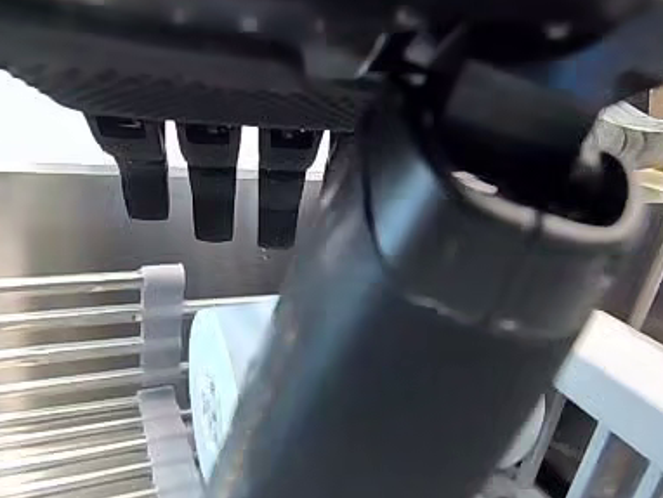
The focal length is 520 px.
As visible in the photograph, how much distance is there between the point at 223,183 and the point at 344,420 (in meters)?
0.109

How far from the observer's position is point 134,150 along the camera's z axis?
0.130 metres

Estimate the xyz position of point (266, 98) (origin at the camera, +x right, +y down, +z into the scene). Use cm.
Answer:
(-0.9, -2.0, 7.0)

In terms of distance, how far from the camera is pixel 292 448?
60 mm

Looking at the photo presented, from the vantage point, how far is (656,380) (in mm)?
177

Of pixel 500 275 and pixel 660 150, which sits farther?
pixel 660 150

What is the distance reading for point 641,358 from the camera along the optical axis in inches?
7.43

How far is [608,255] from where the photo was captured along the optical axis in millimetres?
51

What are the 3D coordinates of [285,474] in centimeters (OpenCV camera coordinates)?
(-0.6, 2.7, 6.2)

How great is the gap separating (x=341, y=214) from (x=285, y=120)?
0.093 feet

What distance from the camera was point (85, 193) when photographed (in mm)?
299

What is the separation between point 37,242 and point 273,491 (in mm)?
283

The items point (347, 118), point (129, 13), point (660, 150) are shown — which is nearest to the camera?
point (129, 13)

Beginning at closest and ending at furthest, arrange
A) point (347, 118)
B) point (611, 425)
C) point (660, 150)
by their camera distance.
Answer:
point (347, 118) < point (611, 425) < point (660, 150)

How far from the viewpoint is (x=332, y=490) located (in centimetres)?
6.1

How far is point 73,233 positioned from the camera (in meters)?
0.300

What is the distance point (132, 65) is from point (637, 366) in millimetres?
186

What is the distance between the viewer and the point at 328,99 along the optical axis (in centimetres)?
6.4

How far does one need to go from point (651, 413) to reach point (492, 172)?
144mm

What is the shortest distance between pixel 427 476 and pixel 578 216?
0.033 m

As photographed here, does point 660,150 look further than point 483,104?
Yes

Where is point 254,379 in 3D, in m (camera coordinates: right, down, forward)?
(-0.010, 0.017, 0.067)

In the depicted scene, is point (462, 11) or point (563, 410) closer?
point (462, 11)
